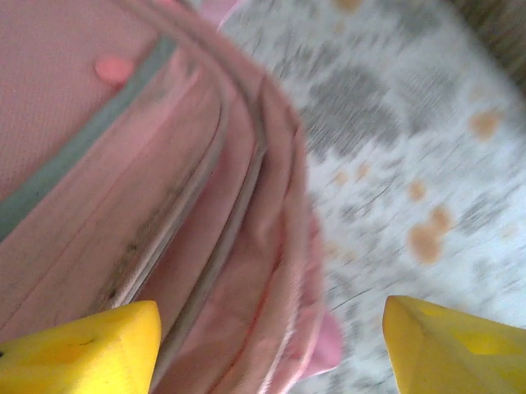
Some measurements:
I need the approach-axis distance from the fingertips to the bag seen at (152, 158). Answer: 6.9 cm
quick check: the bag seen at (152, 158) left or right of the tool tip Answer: Left
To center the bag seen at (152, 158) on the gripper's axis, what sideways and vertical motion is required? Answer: Left: 5.3 cm and up: 2.5 cm
